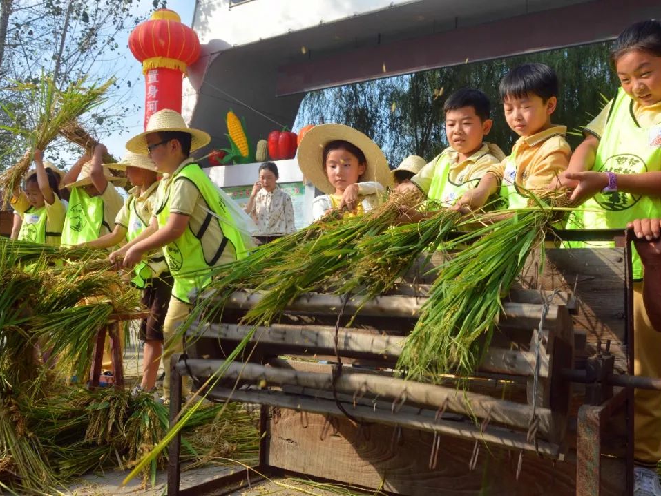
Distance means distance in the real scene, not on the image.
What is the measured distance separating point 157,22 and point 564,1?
212 inches

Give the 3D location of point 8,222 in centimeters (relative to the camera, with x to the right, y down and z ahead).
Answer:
(-491, -38, 1035)

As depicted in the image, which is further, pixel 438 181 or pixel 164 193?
pixel 164 193

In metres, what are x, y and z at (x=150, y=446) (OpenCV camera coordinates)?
(-0.83, 0.92, 3.15)

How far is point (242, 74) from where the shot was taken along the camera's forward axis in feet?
34.2

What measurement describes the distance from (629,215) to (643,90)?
466mm

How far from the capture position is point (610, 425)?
2011 millimetres

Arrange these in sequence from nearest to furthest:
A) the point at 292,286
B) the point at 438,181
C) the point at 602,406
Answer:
1. the point at 602,406
2. the point at 292,286
3. the point at 438,181

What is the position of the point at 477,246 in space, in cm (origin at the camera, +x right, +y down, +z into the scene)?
(42, 0, 191)

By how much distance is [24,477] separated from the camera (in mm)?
2927

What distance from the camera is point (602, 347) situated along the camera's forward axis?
206cm

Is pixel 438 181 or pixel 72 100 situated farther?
pixel 72 100

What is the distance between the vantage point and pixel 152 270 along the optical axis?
438cm

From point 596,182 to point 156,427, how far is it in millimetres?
2296

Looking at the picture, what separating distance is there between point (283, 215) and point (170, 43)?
4174 millimetres

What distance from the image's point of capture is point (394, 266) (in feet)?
6.78

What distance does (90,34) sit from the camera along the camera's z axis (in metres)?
13.1

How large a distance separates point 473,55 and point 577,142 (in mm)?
1647

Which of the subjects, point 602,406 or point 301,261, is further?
point 301,261

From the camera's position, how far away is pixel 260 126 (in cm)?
1095

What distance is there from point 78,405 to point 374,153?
208 cm

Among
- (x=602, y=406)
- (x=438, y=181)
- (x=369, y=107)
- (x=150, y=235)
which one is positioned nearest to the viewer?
(x=602, y=406)

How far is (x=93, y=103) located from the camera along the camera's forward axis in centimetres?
486
